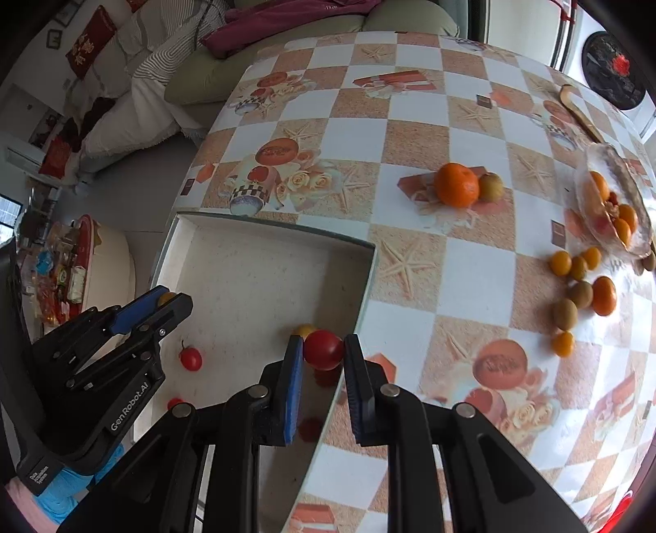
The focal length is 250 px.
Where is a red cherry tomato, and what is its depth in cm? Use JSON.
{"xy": [322, 347], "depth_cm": 11.6}
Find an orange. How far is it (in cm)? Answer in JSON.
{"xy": [456, 184], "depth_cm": 16.4}
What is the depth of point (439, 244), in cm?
18.8
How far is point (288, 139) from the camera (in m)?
0.25
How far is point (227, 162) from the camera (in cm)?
27.3
